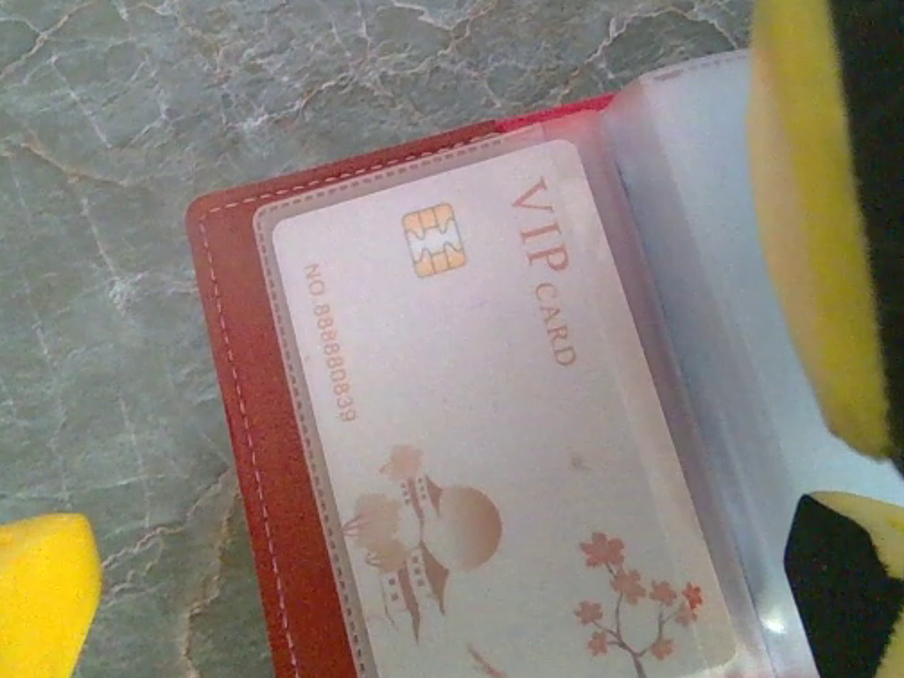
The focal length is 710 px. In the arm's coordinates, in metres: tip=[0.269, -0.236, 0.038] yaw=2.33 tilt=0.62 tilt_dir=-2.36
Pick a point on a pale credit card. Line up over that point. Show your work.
Pale credit card: at (508, 510)
Spot straight below the gripper: (443, 510)
Gap right in the image ≈ 0.011 m
Gap up in the image ≈ 0.000 m
Image right, in the arm's axes = (cos(yaw), sin(yaw)) = (cos(2.33), sin(2.33)) = (-0.688, 0.725)
Image up, in the arm's axes = (-sin(yaw), cos(yaw)) = (-0.725, -0.688)
Move = gap right × image right + gap up × image up = 0.011 × (-0.688, 0.725) + 0.000 × (-0.725, -0.688) = (-0.008, 0.008) m
New position = tip + move = (0.269, -0.236) + (-0.008, 0.008) = (0.261, -0.228) m
Length of the move = √((-0.008)² + 0.008²) = 0.011 m
Already lined up (within 0.02 m)? 0.011 < 0.02, so yes
